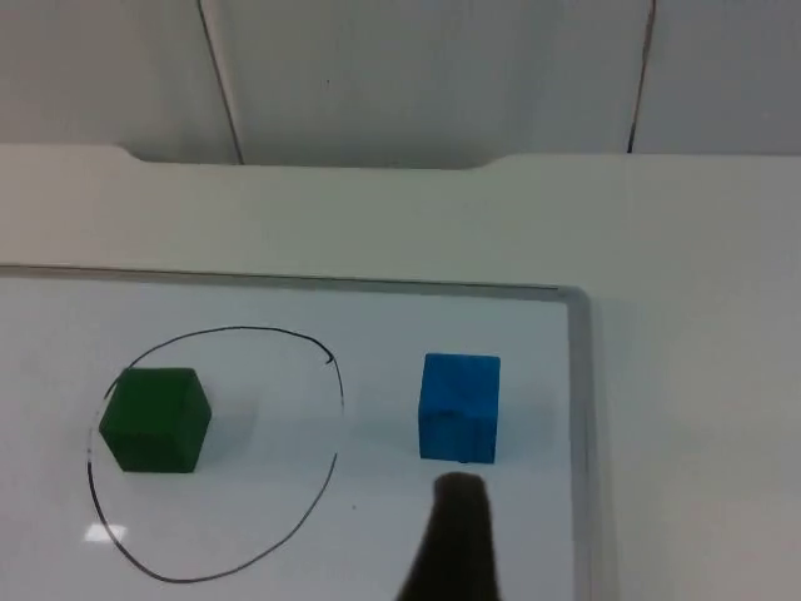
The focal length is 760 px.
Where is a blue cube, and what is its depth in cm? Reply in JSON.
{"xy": [457, 412], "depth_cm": 45.7}
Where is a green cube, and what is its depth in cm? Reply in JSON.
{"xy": [157, 416], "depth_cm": 47.2}
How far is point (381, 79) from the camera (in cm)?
72.4
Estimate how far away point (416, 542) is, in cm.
45.4
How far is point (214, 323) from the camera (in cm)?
59.9
